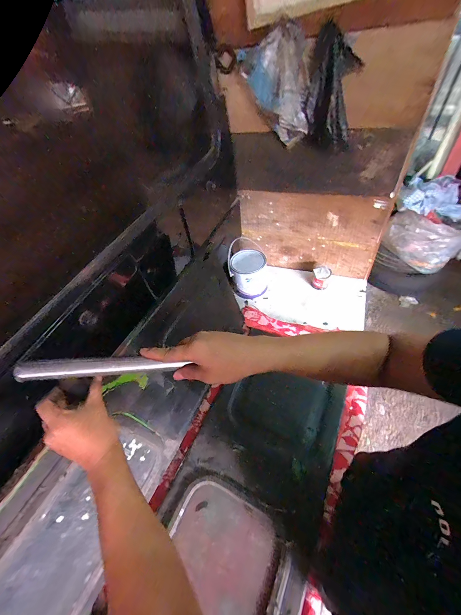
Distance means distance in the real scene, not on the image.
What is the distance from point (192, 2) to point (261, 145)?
1.125 feet

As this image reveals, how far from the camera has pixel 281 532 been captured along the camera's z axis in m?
0.546

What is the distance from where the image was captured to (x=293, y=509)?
1.903 feet

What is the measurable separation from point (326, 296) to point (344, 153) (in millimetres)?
494

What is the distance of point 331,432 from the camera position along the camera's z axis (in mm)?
669

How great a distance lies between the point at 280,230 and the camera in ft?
3.229

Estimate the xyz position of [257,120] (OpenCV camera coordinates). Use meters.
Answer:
(0.079, -0.542, 0.709)

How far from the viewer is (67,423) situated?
316 mm

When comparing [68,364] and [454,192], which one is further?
[454,192]

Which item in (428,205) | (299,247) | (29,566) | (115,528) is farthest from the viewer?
(428,205)

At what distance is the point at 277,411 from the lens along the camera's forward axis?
27.81 inches

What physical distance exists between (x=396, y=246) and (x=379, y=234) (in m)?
0.761

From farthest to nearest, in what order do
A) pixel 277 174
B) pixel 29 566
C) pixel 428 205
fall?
pixel 428 205 > pixel 277 174 > pixel 29 566

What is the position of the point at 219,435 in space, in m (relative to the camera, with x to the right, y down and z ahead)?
(-0.030, 0.360, 0.688)

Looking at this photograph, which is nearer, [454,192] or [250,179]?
[250,179]

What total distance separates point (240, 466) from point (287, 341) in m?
0.477

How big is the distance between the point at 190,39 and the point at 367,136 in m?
0.485

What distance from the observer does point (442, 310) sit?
5.193 feet

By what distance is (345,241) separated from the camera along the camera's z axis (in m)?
0.909

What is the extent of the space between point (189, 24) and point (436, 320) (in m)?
1.922

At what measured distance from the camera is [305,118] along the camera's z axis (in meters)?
0.642

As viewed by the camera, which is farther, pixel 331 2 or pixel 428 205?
pixel 428 205

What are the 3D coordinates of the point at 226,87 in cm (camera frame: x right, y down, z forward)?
(-1.0, -60.7, 67.5)
